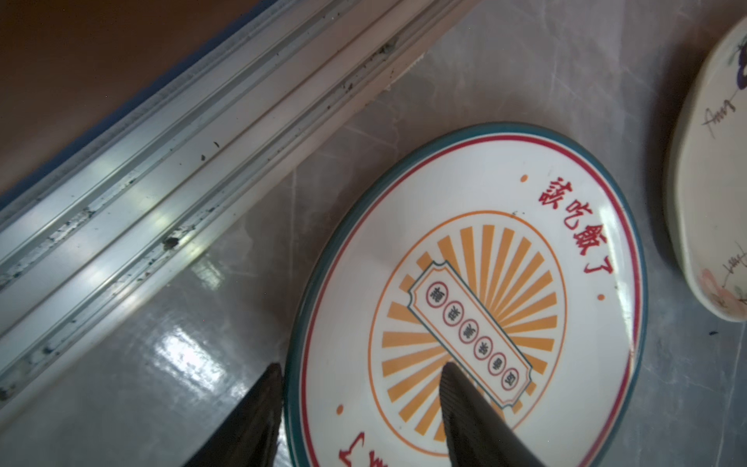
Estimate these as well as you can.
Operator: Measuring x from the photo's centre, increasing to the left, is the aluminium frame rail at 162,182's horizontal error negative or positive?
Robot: Positive.
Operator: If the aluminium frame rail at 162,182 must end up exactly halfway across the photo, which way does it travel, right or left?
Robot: Right.
